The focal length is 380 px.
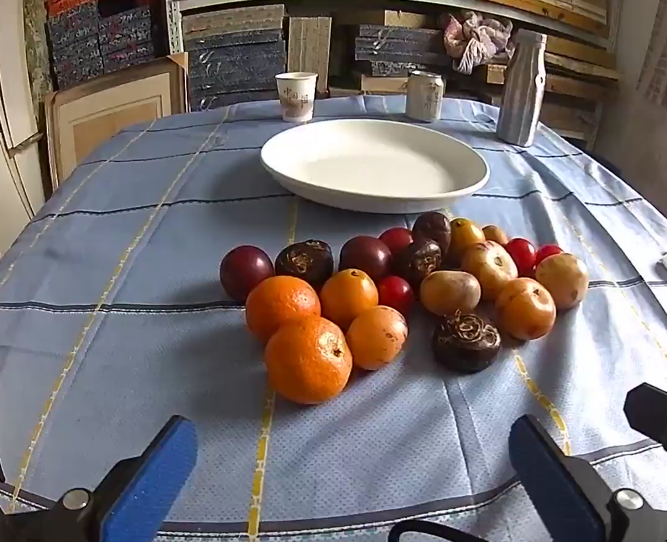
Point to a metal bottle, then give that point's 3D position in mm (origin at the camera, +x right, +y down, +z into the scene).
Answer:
[523, 86], at (307, -317, 525)

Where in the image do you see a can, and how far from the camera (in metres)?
(424, 96), 0.611 metres

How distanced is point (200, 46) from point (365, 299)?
1451 mm

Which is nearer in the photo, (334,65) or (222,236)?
(222,236)

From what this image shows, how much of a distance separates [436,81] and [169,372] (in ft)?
2.025

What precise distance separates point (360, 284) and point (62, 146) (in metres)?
1.587

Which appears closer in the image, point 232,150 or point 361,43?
point 232,150

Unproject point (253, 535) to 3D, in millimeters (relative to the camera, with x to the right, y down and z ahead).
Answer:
(-37, 113, 133)

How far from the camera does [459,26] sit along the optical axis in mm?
1252

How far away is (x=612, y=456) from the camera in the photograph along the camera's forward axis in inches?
5.70

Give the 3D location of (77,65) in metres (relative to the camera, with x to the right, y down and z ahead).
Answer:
(-1.098, -0.919, 1.185)

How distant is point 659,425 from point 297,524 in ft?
0.493

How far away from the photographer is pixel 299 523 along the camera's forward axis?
0.138m

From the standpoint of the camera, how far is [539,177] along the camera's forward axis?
1.544ft

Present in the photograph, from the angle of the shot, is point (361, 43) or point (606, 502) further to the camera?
point (361, 43)

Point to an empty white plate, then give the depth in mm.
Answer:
(374, 163), 461 mm

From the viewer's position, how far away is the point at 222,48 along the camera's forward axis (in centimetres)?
125.4

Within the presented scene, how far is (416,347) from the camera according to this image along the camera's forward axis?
0.232 metres

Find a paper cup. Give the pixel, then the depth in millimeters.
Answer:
(295, 96), 601 millimeters

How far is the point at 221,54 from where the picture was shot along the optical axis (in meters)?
1.268

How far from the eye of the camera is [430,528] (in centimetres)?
13.2
